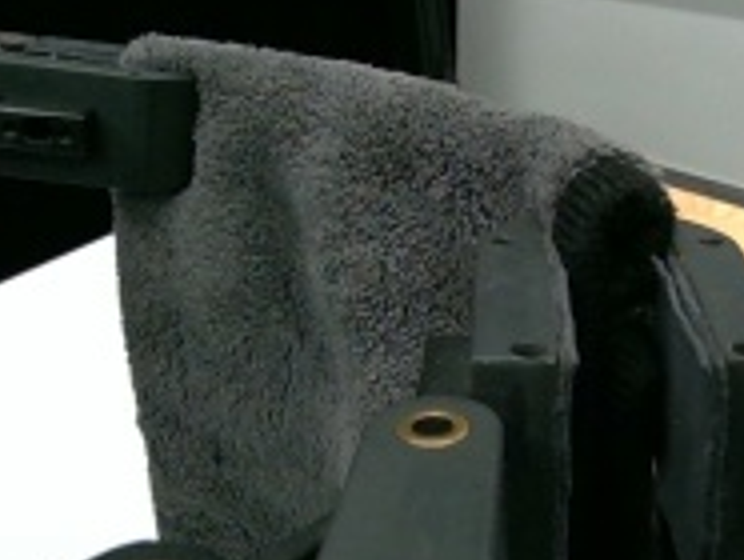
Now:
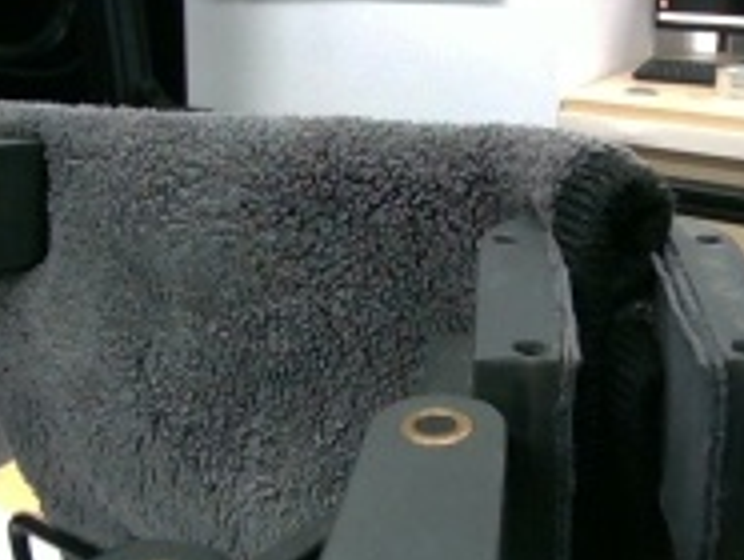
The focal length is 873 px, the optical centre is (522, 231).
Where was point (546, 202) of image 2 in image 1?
moved
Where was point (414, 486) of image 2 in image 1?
on the gripper
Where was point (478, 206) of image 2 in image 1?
moved
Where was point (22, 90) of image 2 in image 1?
out of view
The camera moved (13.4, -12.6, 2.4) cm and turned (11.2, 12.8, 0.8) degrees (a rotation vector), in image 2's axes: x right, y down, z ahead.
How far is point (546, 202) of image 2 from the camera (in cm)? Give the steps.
In image 1: it moved, so can't triangulate
Depth by eye ≈ 10.8 cm
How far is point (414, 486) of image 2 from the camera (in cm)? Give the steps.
In image 1: it moves with the camera, so can't triangulate
Depth by eye ≈ 6.0 cm
